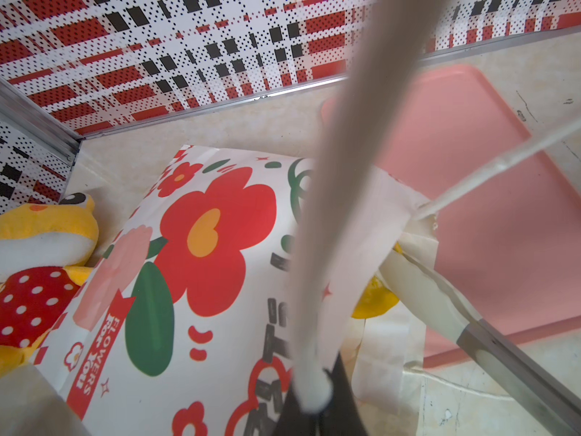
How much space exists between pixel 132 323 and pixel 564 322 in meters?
0.378

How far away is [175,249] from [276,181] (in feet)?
0.264

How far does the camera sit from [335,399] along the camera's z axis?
0.062 metres

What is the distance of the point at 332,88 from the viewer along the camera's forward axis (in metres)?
0.436

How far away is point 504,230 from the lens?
0.853 ft

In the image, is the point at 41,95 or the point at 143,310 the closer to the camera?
the point at 143,310

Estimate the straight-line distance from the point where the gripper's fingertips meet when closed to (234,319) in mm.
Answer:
55

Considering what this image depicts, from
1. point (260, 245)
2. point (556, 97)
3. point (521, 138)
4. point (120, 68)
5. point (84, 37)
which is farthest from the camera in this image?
point (120, 68)

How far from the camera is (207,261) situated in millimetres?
159

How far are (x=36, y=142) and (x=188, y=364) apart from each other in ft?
1.843

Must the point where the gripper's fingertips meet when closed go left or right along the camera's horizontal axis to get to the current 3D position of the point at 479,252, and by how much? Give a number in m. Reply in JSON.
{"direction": "right", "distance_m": 0.208}

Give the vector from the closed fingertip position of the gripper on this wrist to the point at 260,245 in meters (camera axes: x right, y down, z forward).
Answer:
(-0.027, -0.035, 0.055)

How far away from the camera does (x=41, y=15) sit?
37.0 centimetres

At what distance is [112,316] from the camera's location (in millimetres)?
181

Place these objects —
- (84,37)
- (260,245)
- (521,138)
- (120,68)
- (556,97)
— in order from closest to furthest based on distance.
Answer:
(260,245)
(521,138)
(556,97)
(84,37)
(120,68)

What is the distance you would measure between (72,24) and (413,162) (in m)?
0.515

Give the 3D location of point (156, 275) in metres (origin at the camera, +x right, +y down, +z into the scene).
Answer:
(-0.087, 0.036, 0.173)

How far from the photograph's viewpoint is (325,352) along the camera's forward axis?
7.3 centimetres

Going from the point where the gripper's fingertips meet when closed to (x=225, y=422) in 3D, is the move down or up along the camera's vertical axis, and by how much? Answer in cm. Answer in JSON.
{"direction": "down", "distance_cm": 3.7}

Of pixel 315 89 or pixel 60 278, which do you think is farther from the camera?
pixel 315 89

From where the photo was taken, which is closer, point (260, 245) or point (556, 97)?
point (260, 245)

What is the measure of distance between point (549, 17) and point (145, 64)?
73.5 centimetres

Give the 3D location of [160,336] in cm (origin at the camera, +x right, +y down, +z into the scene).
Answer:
(-7.3, 6.3, 15.0)

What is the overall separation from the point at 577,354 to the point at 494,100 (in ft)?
1.059

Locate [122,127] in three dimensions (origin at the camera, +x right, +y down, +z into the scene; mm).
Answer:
(-327, -167, 524)

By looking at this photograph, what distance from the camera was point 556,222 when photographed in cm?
25.0

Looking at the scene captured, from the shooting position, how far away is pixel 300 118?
0.412m
